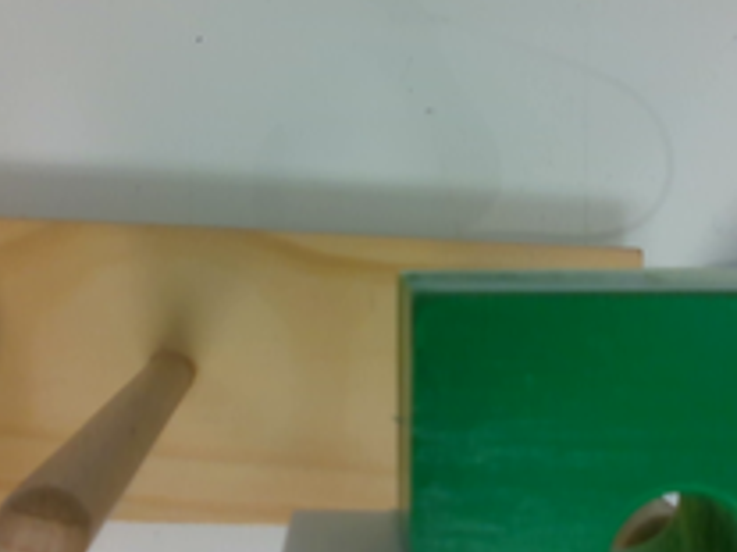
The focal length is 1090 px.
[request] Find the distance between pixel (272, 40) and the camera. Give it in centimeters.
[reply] 33.7 cm
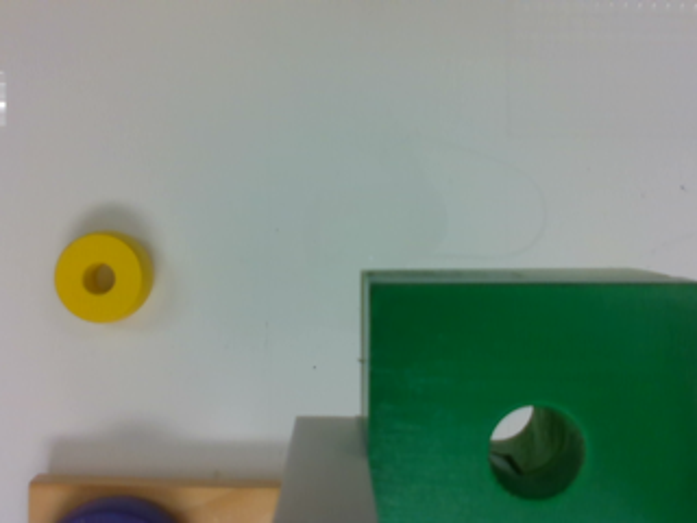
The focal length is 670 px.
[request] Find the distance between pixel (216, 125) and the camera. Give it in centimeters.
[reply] 36.0 cm
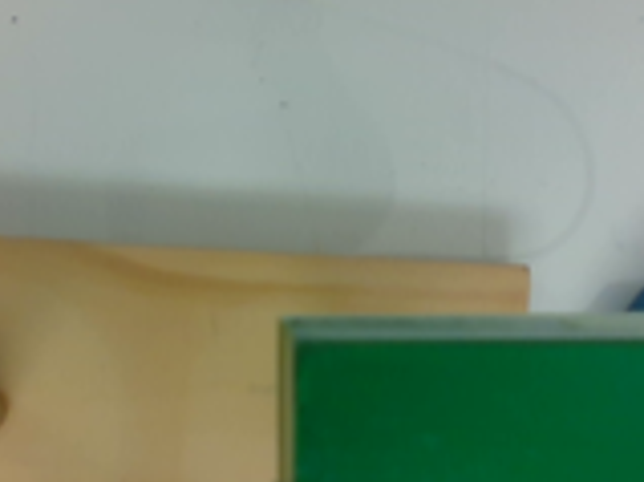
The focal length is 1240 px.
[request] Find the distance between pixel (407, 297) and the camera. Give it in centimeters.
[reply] 31.8 cm
